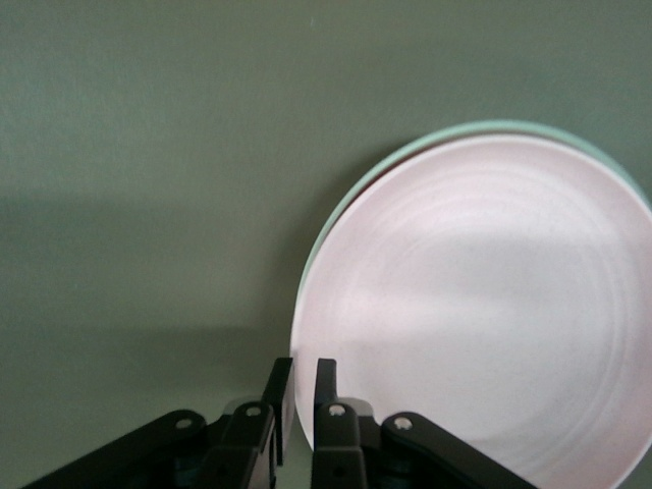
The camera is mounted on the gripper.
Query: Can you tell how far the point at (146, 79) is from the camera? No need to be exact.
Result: The camera is 0.18 metres from the point at (146, 79).
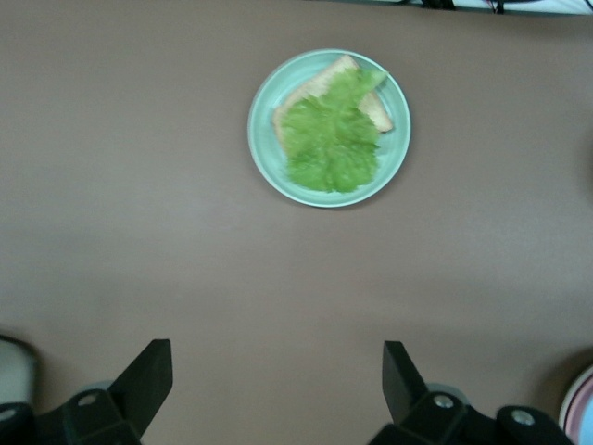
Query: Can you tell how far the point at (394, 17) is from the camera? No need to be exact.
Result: The camera is 0.47 metres from the point at (394, 17).
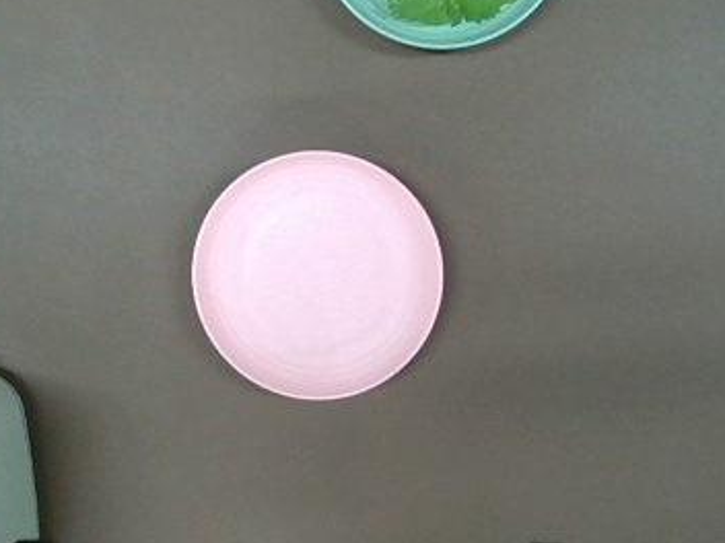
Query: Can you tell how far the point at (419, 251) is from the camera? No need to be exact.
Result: The camera is 0.64 metres from the point at (419, 251).
